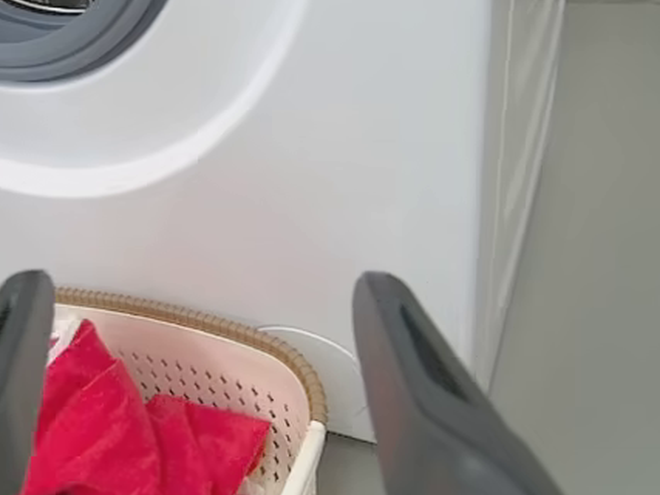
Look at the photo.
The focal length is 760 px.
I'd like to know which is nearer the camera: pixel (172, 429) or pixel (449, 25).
Pixel (449, 25) is closer to the camera.
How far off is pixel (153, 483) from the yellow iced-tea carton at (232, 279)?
I'd need a view that shows the yellow iced-tea carton, and this one doesn't.
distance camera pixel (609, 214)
About 75.4 cm.
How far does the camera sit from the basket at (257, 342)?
49.4 cm, roughly.
